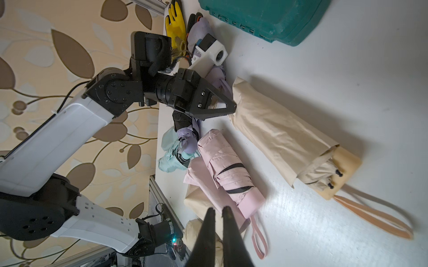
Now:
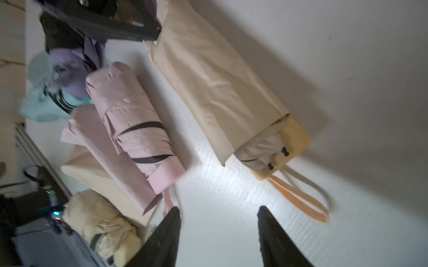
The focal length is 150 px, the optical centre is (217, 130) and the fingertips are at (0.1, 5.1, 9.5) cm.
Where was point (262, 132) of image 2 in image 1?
[316, 161]
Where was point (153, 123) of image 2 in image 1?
[238, 164]
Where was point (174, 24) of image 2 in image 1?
[246, 104]
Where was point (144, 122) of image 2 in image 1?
[232, 164]
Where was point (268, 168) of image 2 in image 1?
[329, 188]
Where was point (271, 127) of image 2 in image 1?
[322, 157]
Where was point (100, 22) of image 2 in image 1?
[206, 112]
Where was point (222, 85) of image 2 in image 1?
[281, 134]
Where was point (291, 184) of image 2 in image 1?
[361, 203]
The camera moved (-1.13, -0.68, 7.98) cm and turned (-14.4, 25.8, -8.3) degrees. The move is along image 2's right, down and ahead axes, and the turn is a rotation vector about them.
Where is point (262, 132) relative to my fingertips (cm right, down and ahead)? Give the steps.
Match in image 1: (316, 161)
Lens distortion: small
Without the rotation = (316, 161) rotated by (14.4, -25.8, 8.3) degrees = (234, 128)
Disparity in x = 234 - 262 = -28 px
Pixels from centre = 234 - 217 = 17 px
Depth = (focal length * move right - pixels from centre * move ahead) / disparity = (150 * (-1.13) - 17 * 7.98) / (-28) = (-169.5 - 135.66) / (-28) = -305.16 / (-28) = 10.9 cm
Right of the camera = (x - centre x) * depth / focal length = (262 - 217) * 10.9 / 150 = 3.3 cm
Down from the camera = (y - centre y) * depth / focal length = (132 - 130) * 10.9 / 150 = 0.1 cm
Offset = (right, down, depth) - fingertips = (3.3, 0.1, 10.9) - (0.1, 5.1, 9.5) = (3.2, -5.0, 1.4) cm
Between the fingers? no
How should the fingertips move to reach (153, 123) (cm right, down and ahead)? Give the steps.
Match in image 1: (238, 164)
Lens distortion: small, but non-square pixels can throw off triangulation
Depth ~ 17.4 cm
Right of the camera = (x - centre x) * depth / focal length = (153 - 217) * 17.4 / 150 = -7.4 cm
Down from the camera = (y - centre y) * depth / focal length = (123 - 130) * 17.4 / 150 = -0.8 cm
Offset = (right, down, depth) - fingertips = (-7.4, -0.8, 17.4) - (0.1, 5.1, 9.5) = (-7.5, -5.9, 7.9) cm
Between the fingers? no
